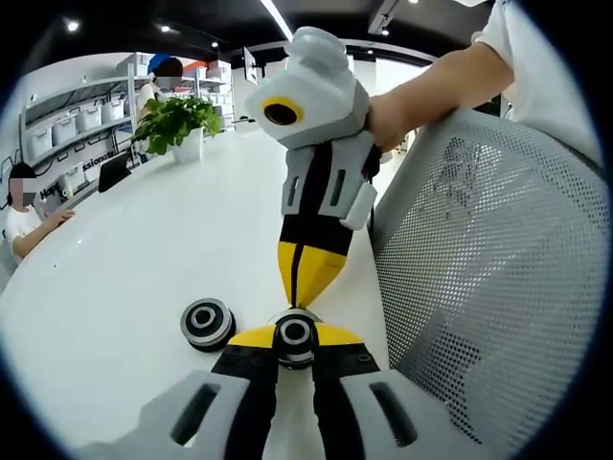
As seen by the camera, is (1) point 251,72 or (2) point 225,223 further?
(1) point 251,72

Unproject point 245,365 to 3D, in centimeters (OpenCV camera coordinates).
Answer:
(-2.4, 5.3, 6.7)

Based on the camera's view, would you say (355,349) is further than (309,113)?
No

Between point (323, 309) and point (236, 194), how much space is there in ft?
0.930

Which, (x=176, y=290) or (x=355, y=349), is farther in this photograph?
(x=176, y=290)

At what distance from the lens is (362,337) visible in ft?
0.438

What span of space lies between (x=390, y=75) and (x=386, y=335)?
5884 mm

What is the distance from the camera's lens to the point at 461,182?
0.467 ft

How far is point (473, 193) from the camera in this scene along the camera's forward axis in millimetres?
127

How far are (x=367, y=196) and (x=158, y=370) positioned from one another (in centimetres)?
20.4

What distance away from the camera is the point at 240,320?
149 mm

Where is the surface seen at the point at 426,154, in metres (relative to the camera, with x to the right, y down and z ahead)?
(0.144, -0.092, 0.192)

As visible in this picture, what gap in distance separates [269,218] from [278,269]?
0.344 feet

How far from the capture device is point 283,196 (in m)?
0.172

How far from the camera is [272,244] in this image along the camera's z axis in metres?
0.232

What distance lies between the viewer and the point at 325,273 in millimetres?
135

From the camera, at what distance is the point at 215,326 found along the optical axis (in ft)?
0.408
